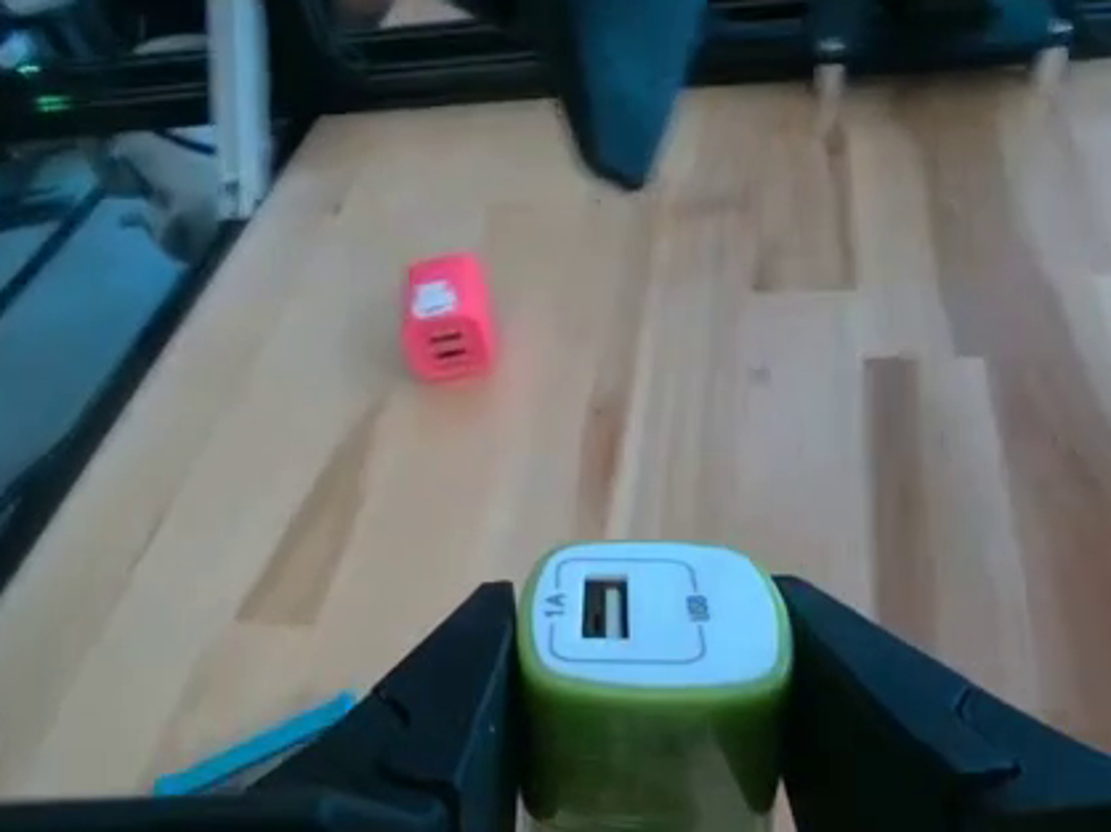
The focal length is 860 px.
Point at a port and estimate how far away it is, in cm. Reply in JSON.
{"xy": [602, 588], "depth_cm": 9.7}
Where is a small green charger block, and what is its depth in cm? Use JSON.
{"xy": [655, 647], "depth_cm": 8.7}
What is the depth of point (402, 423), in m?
0.350
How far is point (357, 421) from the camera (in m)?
0.355
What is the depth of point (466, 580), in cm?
29.5
